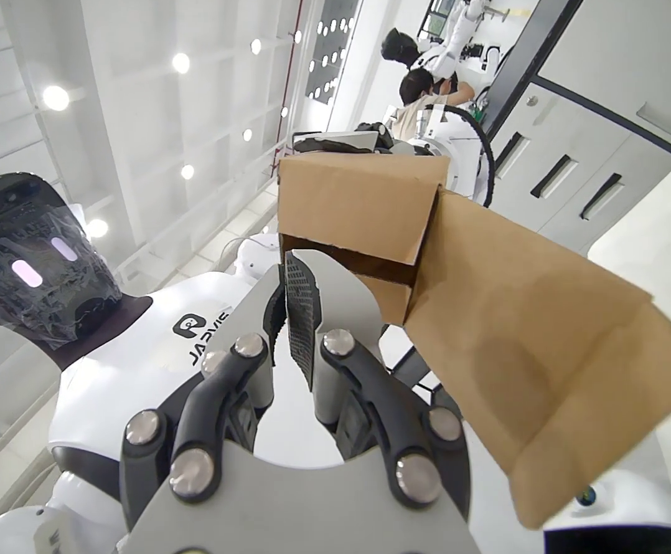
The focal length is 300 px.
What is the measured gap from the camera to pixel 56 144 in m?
3.29

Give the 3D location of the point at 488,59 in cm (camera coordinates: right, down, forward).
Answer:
(193.6, -275.8, 377.7)

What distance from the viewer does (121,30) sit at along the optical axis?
3.29 metres

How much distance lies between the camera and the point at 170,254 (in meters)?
5.04

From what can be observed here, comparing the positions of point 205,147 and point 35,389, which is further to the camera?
point 205,147

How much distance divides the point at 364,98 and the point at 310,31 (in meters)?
1.85

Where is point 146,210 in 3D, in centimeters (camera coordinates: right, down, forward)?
(-299.4, -102.0, 441.9)

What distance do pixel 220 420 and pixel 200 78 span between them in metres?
5.94

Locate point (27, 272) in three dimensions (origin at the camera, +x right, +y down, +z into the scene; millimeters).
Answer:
(-360, -5, 309)

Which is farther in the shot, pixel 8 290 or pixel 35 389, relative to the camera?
pixel 35 389

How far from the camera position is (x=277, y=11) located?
545.5 centimetres

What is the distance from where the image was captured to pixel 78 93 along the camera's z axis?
3.27m

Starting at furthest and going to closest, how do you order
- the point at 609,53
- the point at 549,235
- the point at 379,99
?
the point at 379,99 > the point at 549,235 > the point at 609,53

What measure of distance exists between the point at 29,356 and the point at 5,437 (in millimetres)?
1108

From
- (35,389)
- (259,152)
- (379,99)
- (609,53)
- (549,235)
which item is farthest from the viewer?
(259,152)

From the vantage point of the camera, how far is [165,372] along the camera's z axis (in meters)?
0.29

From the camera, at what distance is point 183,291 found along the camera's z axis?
0.38m

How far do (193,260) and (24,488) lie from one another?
4004 mm

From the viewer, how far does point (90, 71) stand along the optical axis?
10.440 feet

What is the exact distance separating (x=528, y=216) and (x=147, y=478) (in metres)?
1.08

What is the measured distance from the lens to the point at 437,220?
0.447 ft

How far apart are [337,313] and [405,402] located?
3.3cm

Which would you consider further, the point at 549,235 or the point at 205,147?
the point at 205,147
